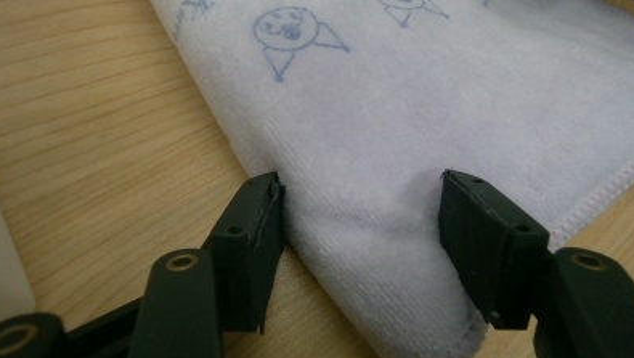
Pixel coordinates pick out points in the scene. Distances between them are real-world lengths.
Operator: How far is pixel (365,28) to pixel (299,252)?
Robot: Looks like 7.1cm.
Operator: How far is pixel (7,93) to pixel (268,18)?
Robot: Looks like 9.1cm.
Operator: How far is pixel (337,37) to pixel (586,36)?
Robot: Looks like 10.8cm.
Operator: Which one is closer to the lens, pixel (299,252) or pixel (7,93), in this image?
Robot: Looks like pixel (299,252).
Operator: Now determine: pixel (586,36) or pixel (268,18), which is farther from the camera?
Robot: Pixel (586,36), I'd say.
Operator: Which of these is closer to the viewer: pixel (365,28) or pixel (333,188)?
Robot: Pixel (333,188) is in front.
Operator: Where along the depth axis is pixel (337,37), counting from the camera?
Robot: I'd say 10.3cm.
